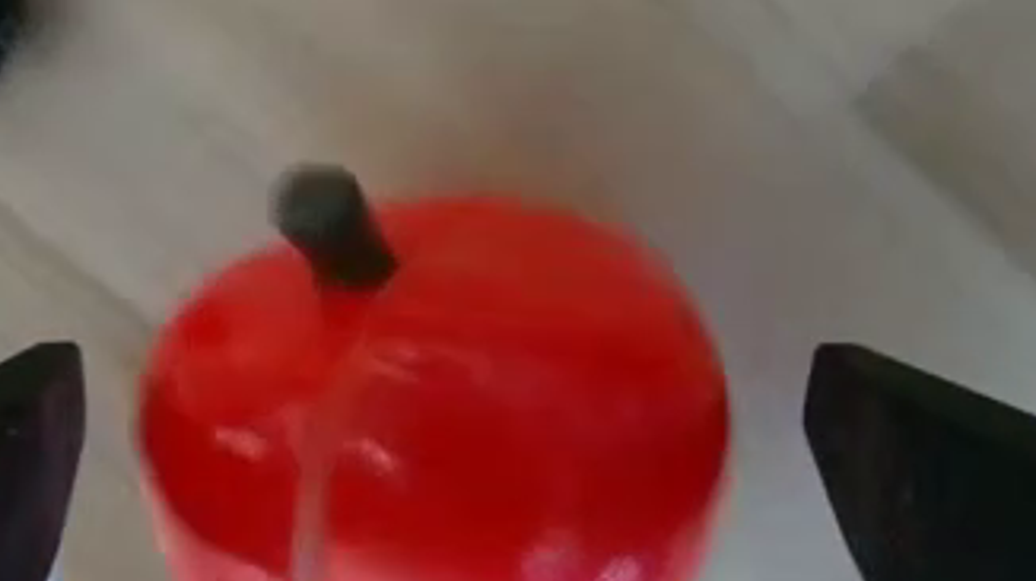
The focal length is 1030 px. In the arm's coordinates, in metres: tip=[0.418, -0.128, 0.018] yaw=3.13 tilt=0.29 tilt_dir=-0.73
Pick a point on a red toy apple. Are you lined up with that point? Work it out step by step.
Red toy apple: at (433, 471)
Going straight down, the gripper lands at: (472, 397)
Error right in the image ≈ 0.000 m
Error up in the image ≈ 0.002 m
Image right, in the arm's axes = (cos(yaw), sin(yaw)) = (cos(3.13), sin(3.13)) = (-1.000, 0.012)
Image up, in the arm's axes = (-sin(yaw), cos(yaw)) = (-0.012, -1.000)
Move = error right × image right + error up × image up = 0.000 × (-1.000, 0.012) + 0.002 × (-0.012, -1.000) = (0.000, -0.002) m
Target = tip + move = (0.418, -0.128) + (0.000, -0.002) = (0.418, -0.130) m
Length of the move = √(0.000² + (-0.002)²) = 0.002 m
Lined up (within 0.02 m)? 0.002 < 0.02, so yes
